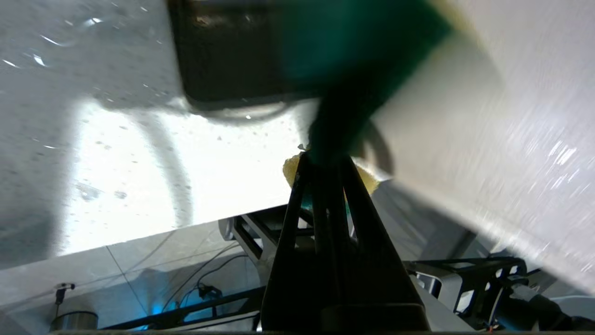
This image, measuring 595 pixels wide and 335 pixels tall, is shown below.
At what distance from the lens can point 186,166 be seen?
208mm

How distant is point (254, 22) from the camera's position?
166mm

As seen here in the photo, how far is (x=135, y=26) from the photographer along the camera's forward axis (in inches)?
5.79

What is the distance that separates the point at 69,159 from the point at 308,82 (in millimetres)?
152

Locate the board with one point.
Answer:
(487,139)

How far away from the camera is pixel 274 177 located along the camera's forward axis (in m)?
0.244

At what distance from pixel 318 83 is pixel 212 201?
4.76 inches

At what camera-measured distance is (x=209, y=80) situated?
0.178 meters

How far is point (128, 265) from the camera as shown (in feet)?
4.598

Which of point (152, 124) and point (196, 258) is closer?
point (152, 124)

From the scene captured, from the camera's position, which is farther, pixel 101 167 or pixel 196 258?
pixel 196 258

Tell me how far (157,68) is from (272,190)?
0.419ft

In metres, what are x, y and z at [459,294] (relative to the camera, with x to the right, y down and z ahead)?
(0.273, 0.205, 0.504)

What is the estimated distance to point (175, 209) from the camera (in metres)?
0.229

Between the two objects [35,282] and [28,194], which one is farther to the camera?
[35,282]

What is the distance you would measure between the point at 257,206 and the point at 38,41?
173mm

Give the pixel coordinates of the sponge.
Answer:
(353, 60)

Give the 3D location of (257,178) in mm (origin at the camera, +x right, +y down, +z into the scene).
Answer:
(-31, 4, 238)

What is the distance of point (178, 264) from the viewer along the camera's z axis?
150.7cm
